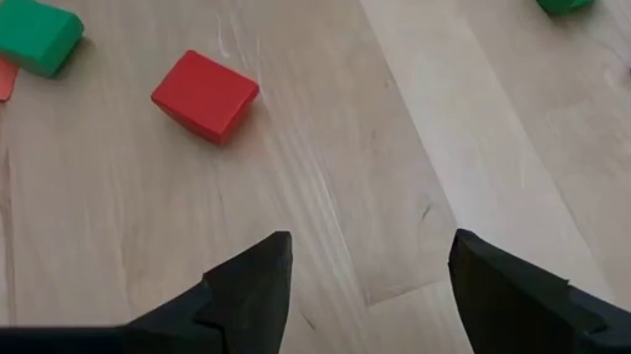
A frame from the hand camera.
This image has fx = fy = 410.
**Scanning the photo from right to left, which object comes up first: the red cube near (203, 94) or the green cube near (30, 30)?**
The red cube

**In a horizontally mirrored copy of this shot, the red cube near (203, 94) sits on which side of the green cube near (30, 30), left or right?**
Left

